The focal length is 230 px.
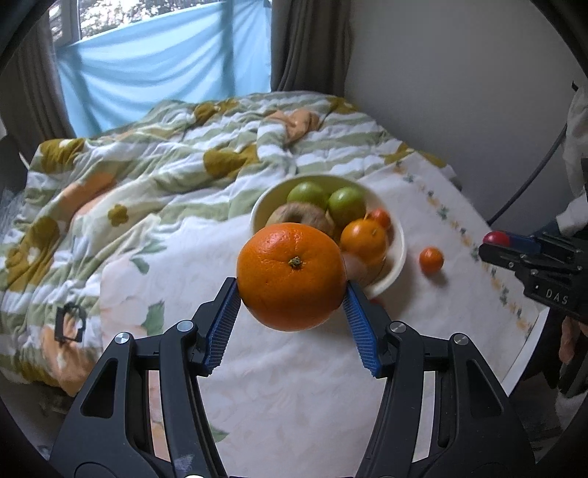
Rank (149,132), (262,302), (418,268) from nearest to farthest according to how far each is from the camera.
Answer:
(262,302) < (418,268) < (149,132)

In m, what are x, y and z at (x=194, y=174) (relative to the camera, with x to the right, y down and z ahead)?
(-0.285, -0.146, 0.603)

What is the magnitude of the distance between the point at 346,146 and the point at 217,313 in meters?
0.82

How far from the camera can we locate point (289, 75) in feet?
3.75

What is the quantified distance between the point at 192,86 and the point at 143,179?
88.7cm

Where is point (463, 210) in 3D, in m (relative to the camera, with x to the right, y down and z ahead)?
(0.337, -0.028, 0.352)

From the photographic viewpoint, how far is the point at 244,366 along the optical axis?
0.20 metres

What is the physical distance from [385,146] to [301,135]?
1.097 ft

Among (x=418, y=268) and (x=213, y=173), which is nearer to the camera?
(x=418, y=268)

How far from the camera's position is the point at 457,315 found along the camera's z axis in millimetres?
231

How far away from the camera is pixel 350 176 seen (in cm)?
61.5

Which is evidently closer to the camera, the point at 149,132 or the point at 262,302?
the point at 262,302

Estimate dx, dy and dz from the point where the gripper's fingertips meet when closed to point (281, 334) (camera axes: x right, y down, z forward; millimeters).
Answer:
(-11, 81, 90)

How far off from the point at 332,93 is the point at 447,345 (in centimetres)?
153.8

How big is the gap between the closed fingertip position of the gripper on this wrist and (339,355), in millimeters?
138

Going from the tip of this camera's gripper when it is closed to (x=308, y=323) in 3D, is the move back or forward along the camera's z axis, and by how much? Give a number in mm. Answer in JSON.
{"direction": "back", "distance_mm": 31}

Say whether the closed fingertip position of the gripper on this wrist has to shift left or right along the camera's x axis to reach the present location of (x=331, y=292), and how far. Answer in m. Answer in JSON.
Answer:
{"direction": "right", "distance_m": 0.018}

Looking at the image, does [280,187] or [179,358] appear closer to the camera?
[179,358]

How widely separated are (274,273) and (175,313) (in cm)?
19.7

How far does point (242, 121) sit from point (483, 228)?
89.5 centimetres

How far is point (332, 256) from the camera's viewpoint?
4.18 inches

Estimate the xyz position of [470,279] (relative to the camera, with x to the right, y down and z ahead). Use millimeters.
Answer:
(278, 86, 266)

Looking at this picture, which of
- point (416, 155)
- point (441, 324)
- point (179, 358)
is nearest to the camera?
point (179, 358)

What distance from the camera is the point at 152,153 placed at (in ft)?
2.17

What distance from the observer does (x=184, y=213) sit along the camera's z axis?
54.5 centimetres

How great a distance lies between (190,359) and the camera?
0.199 feet

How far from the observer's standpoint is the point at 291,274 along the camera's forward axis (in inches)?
3.78
